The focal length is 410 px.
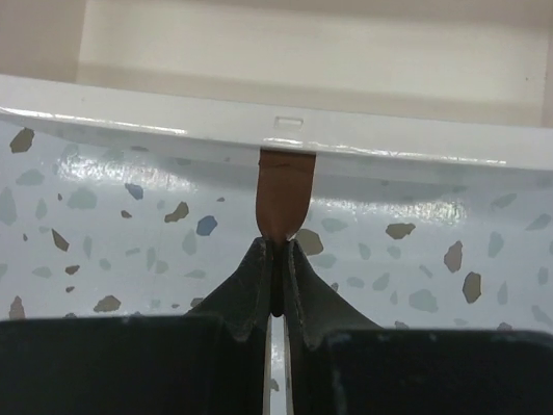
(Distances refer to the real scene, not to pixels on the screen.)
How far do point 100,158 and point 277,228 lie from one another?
0.657ft

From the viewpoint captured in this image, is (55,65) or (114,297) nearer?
(55,65)

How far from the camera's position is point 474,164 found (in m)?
0.126

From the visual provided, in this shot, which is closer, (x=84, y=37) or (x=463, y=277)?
(x=84, y=37)

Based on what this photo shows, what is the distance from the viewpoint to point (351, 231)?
0.277 meters

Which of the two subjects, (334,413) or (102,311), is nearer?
(334,413)

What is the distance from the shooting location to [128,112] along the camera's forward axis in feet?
0.440

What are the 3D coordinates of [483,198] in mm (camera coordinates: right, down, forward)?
(139, -6, 271)

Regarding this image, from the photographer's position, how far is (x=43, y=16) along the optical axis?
0.575 ft

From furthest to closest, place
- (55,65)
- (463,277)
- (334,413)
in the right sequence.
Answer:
1. (463,277)
2. (55,65)
3. (334,413)

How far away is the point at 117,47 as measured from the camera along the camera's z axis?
204mm

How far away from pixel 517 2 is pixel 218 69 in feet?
0.479

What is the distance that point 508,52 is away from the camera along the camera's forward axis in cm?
18.9

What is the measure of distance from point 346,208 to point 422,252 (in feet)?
0.192

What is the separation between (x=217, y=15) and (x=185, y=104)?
0.090m

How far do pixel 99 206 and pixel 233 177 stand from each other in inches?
3.85

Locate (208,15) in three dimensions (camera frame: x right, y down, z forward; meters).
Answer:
(-0.034, -0.095, 0.200)

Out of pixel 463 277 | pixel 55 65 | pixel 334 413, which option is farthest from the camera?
pixel 463 277

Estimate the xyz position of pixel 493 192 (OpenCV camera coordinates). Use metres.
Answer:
(0.146, -0.010, 0.271)

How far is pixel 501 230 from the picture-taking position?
0.886ft

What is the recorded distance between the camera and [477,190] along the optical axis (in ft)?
0.892

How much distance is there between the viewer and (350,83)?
19.6cm

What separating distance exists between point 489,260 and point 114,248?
256 mm
